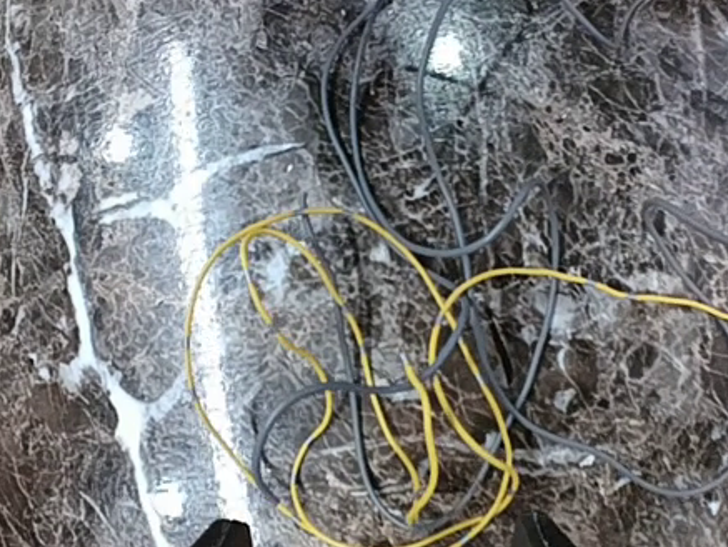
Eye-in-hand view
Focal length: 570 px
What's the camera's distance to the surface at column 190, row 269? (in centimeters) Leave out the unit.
16.8
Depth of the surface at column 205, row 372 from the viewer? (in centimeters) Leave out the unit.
16.4
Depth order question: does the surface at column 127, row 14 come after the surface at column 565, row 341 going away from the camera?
yes
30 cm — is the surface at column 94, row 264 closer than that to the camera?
yes
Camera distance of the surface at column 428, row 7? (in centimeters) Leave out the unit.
16.5
